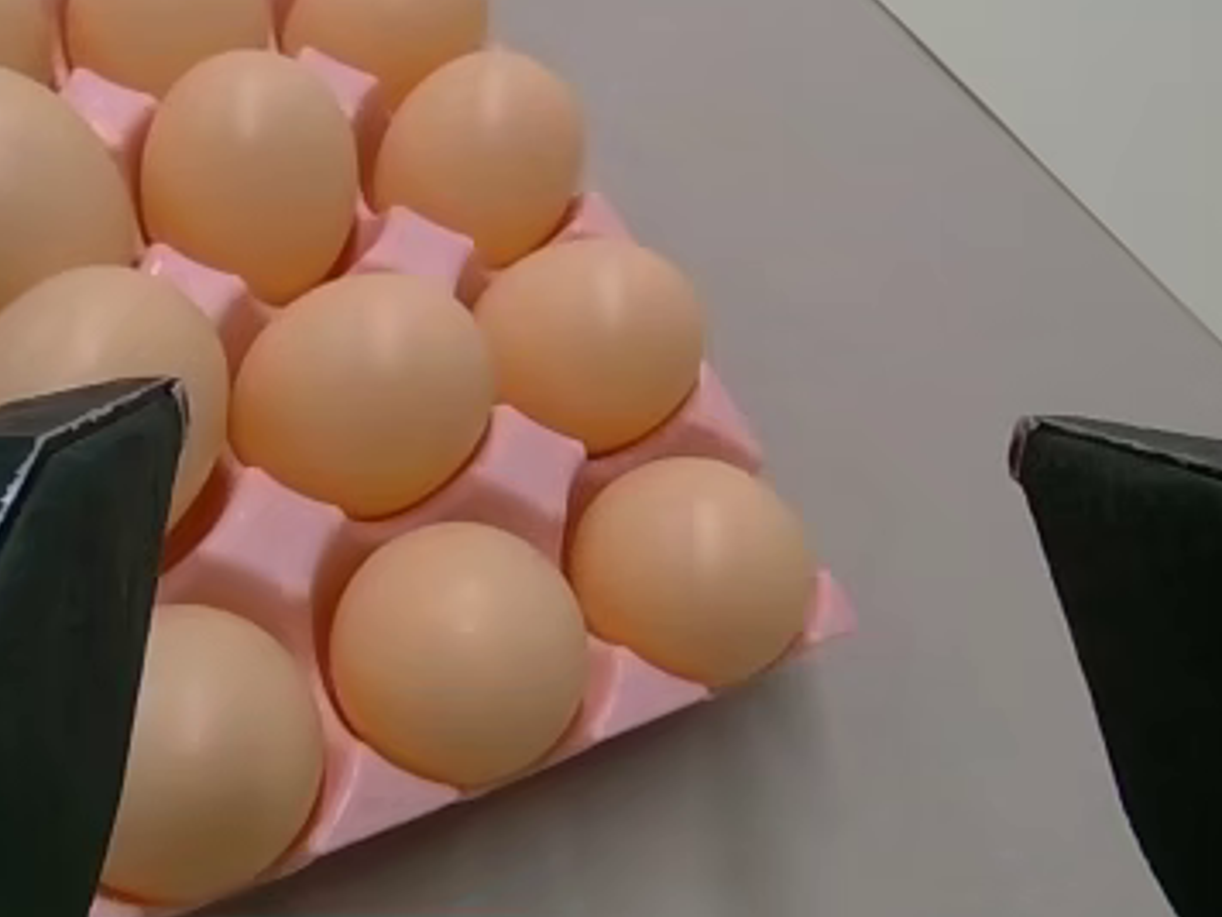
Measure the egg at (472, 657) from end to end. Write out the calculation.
Real size ≈ 3.9 cm
Edge pixels: (344, 593), (577, 710)
Size in the image = √((577 − 344)² + (710 − 593)²) = 261 px
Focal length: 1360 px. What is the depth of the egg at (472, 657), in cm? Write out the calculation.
Distance from the camera = focal length × real size / size in the image = 1360 × 3.9 / 261 = 20.3 cm
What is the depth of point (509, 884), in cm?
21.1
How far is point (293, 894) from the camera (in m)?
0.20
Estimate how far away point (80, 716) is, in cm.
7.6
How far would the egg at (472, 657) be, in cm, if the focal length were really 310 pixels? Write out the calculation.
Distance from the camera = focal length × real size / size in the image = 310 × 3.9 / 261 = 4.6 cm
